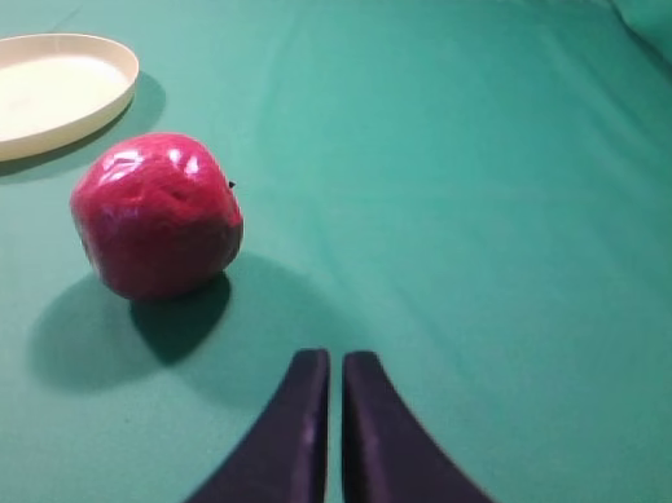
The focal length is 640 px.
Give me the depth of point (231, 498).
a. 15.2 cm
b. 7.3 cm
b
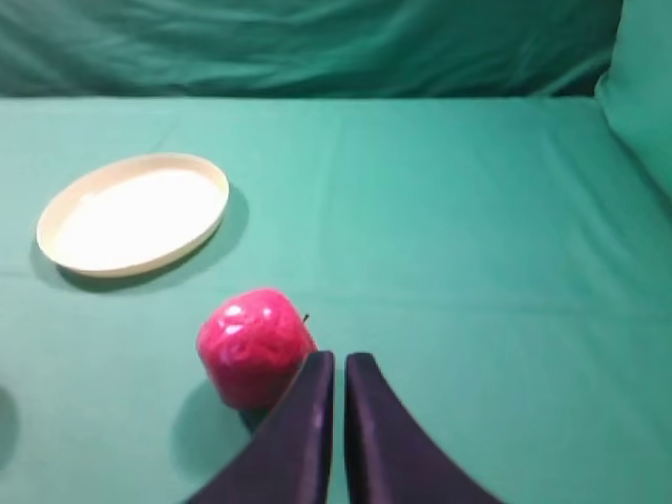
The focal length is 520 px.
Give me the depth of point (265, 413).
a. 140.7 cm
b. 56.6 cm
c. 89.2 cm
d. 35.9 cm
d
